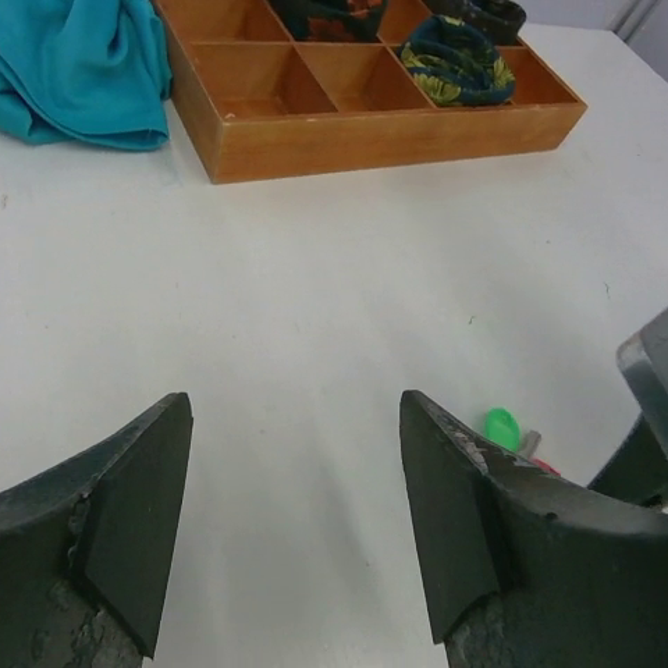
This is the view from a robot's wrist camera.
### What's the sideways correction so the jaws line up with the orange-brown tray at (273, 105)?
1.8 cm to the left

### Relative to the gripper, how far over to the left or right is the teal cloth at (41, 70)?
15.3 cm to the left

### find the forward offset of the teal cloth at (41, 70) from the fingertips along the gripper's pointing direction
24.9 cm

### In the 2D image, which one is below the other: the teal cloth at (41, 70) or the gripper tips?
the gripper tips

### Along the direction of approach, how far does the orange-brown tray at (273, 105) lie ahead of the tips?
32.9 cm

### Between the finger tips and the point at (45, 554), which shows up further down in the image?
the point at (45, 554)

